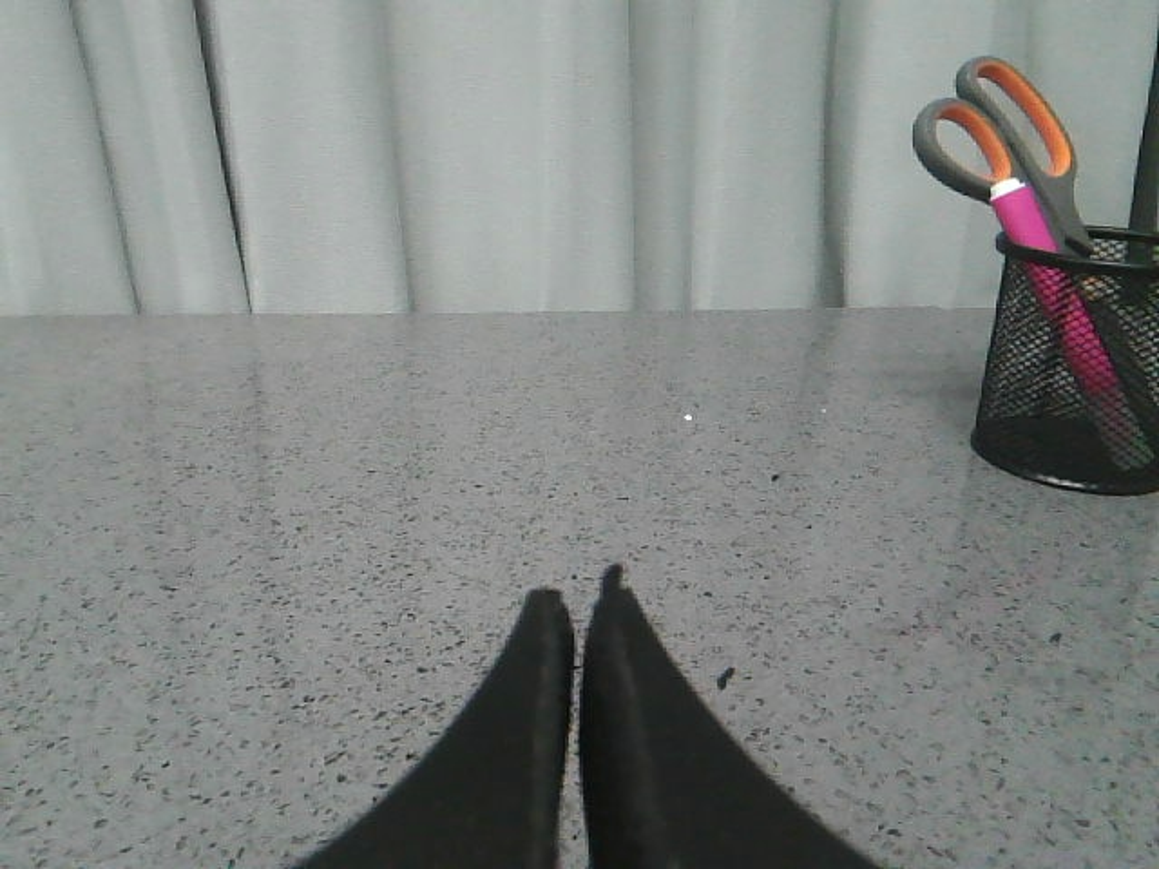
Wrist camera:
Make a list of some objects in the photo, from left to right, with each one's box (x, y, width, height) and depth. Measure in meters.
1. gray and orange scissors: [913, 56, 181, 199]; 0.404 m
2. black mesh pen holder: [971, 228, 188, 266]; 0.377 m
3. pink marker: [991, 177, 163, 292]; 0.380 m

